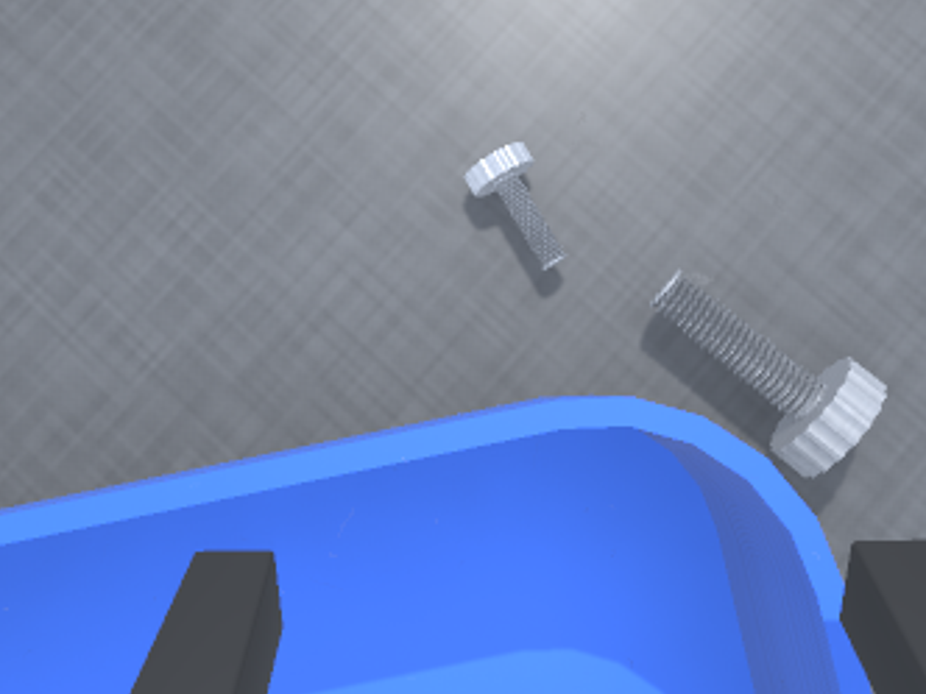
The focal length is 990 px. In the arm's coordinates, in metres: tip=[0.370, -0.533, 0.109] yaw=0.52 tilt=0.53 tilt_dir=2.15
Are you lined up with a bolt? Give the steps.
Bolt: pixel (810, 402)
Going straight down, the gripper lands at: (540, 508)
Gap right in the image: about 0.051 m
Gap up in the image: about 0.021 m
Image right, in the arm's axes = (cos(yaw), sin(yaw)) = (cos(0.52), sin(0.52)) = (0.868, 0.497)
Image up, in the arm's axes = (-sin(yaw), cos(yaw)) = (-0.497, 0.868)
Move = gap right * image right + gap up * image up = 0.051 * (0.868, 0.497) + 0.021 * (-0.497, 0.868) = (0.034, 0.044) m
Goal = tip + move = (0.370, -0.533) + (0.034, 0.044) = (0.404, -0.489) m
Length of the move = sqrt(0.034^2 + 0.044^2) = 0.056 m
Lined up (within 0.02 m)? 0.056 >= 0.02, so no
